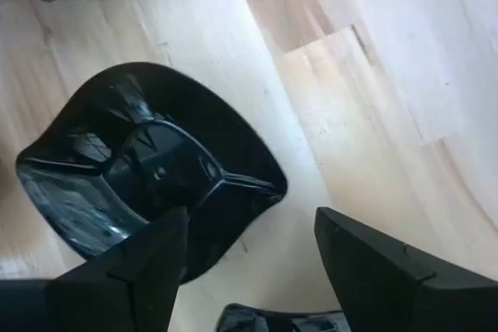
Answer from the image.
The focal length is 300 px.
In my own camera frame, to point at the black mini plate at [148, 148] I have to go up.
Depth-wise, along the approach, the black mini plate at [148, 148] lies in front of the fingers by 2.4 cm.
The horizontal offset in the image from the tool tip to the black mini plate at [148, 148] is 4.1 cm to the left.
